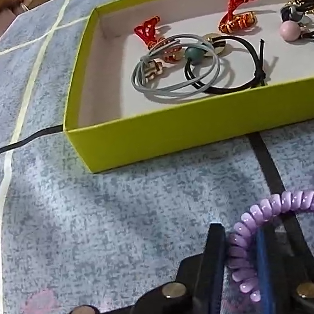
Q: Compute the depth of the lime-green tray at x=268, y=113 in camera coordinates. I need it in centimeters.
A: Somewhere near 13.7cm.
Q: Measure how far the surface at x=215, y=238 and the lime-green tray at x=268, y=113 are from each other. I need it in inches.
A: Close to 2.7in.
